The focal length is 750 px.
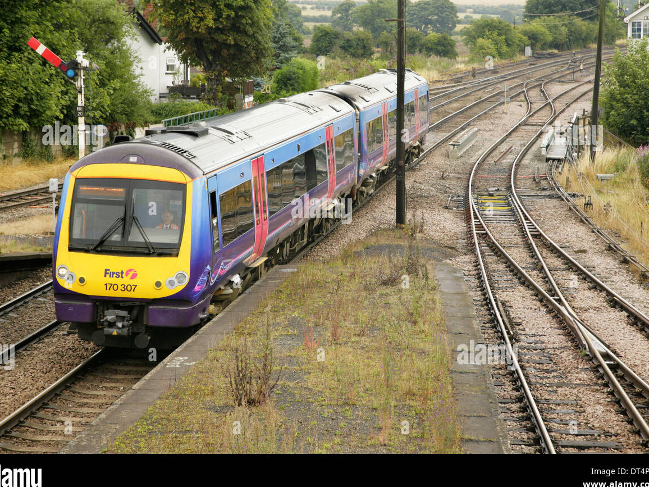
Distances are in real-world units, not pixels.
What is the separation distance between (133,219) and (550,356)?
6.07 metres

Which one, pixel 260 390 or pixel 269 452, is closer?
pixel 269 452

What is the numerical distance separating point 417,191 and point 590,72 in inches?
1725

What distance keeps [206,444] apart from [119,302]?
137 inches

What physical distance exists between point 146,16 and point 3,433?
5112 cm

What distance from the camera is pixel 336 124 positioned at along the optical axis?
17.9 metres

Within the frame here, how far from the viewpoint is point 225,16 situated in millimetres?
38514

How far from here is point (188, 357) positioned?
953cm

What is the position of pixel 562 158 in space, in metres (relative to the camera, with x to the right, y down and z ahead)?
(9.01, -3.21, 28.53)

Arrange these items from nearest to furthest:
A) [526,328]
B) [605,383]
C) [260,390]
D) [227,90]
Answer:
[260,390] < [605,383] < [526,328] < [227,90]

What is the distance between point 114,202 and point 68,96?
20.3 meters

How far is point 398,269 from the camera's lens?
578 inches

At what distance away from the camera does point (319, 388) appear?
8628mm

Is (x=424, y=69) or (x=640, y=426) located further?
(x=424, y=69)

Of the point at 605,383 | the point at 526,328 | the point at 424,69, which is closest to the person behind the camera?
the point at 605,383

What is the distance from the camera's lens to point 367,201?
22352 millimetres

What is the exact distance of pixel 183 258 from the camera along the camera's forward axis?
982 cm

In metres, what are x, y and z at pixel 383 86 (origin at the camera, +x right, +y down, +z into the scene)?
(1.89, -5.00, 24.03)

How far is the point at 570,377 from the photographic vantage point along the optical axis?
32.7ft

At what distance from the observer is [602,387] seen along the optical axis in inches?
377

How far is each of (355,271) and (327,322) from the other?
3414 mm

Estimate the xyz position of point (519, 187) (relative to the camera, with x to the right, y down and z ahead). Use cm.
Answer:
(631, -180, 2449)

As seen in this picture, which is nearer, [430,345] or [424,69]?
[430,345]
